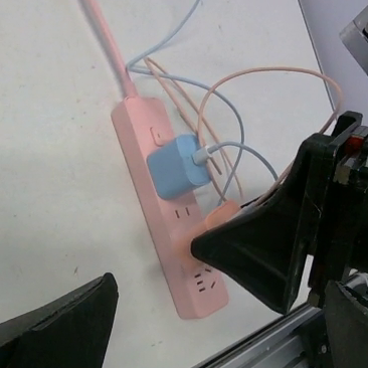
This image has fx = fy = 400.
Depth-wise, along the approach, the orange plug at <222, 210> lies in front of the fingers by 10.8cm.
